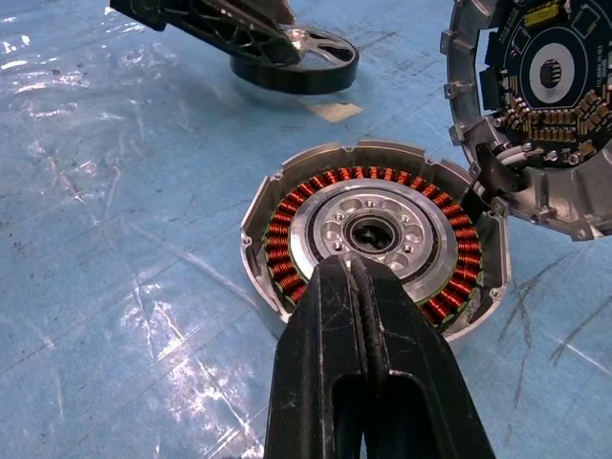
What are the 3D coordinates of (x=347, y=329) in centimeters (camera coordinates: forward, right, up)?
(6.8, 0.8, -1.7)

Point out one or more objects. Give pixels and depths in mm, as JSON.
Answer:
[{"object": "open motor housing", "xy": [373, 234], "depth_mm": 148}]

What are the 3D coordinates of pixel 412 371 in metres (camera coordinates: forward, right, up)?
(0.060, 0.017, -0.022)

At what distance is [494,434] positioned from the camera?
12.0 centimetres

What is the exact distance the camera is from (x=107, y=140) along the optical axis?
226 mm

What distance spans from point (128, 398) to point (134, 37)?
0.998ft

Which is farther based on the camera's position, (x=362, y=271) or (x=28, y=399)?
(x=28, y=399)

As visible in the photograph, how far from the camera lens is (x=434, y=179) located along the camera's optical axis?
6.30 inches

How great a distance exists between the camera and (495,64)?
0.124 m

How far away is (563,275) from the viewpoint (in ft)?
0.513

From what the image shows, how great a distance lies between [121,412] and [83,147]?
0.161 m

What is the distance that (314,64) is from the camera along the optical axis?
240 mm

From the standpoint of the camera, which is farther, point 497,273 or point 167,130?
point 167,130

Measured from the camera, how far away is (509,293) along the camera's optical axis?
15.2 cm

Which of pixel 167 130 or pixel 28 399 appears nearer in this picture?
pixel 28 399

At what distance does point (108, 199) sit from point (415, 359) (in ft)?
0.595

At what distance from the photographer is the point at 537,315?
0.478 feet

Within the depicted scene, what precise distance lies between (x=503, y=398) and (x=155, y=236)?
0.156 meters
